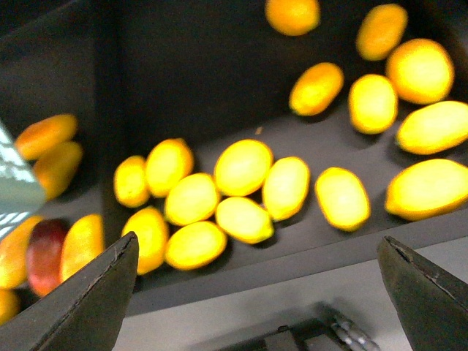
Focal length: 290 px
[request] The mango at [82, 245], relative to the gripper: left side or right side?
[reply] left
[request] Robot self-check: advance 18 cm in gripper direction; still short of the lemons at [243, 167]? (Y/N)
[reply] Y.
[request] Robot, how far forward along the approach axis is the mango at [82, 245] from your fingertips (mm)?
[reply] 213
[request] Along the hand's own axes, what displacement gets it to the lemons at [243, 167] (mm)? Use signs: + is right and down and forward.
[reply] (2, 99, 246)
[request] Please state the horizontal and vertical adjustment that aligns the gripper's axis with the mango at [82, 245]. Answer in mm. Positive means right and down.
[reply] (-210, 200)
